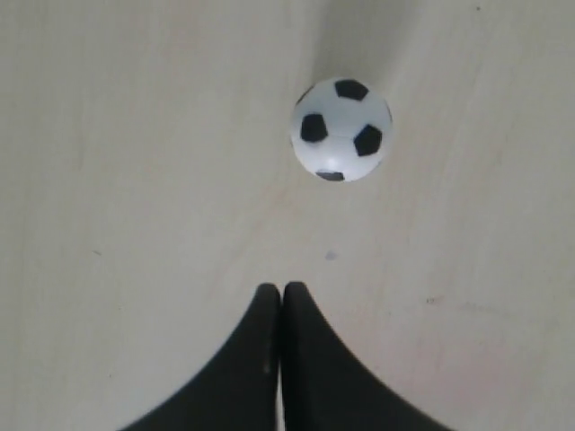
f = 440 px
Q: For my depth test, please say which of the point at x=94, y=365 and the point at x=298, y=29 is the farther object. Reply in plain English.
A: Looks like the point at x=94, y=365.
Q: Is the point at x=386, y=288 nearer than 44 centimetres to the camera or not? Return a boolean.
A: True
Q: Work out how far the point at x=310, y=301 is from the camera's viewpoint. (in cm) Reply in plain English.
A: The point at x=310, y=301 sits about 10.4 centimetres away.
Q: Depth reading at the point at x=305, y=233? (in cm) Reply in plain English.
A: Maybe 18.0 centimetres.
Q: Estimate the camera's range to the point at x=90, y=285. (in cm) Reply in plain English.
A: About 17.6 centimetres from the camera.
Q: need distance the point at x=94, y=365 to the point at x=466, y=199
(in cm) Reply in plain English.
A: ~16.8 centimetres
